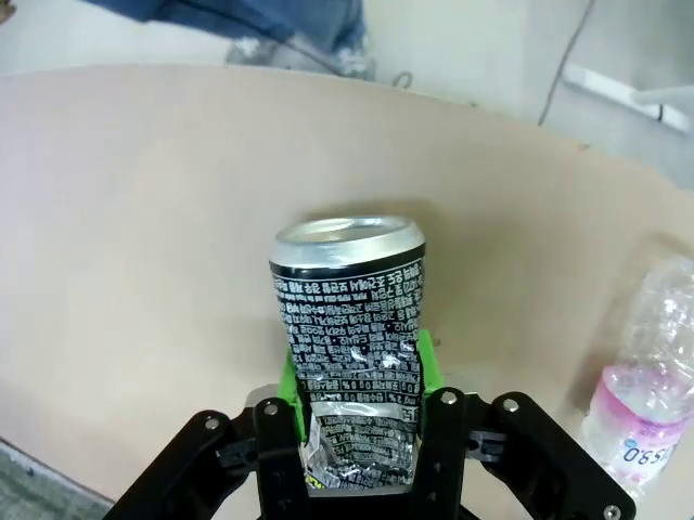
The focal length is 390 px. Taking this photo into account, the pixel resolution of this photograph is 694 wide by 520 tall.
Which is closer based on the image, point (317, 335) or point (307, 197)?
point (317, 335)

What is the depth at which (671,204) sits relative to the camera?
0.130 meters

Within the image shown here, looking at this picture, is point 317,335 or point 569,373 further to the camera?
point 569,373

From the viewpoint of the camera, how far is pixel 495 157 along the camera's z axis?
13.4 cm

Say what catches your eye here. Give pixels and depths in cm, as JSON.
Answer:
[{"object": "dented can", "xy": [349, 314], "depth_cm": 11.3}]

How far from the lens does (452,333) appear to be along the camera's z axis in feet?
0.514

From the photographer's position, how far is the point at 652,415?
0.115m

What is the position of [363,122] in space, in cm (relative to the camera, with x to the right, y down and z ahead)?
(0.6, -5.2, 13.6)

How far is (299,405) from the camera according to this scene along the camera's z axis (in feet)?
0.376

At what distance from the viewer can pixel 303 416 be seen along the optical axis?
122 millimetres

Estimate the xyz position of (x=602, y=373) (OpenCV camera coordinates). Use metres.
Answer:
(0.120, 0.050, 0.155)

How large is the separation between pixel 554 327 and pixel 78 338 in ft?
0.777

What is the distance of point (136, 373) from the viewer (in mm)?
181

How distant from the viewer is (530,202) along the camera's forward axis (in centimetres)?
13.7

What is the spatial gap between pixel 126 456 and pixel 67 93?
8.35 inches

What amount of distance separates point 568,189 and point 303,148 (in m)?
0.103

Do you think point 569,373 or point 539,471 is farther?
point 569,373

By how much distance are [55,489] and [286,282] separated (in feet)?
1.011
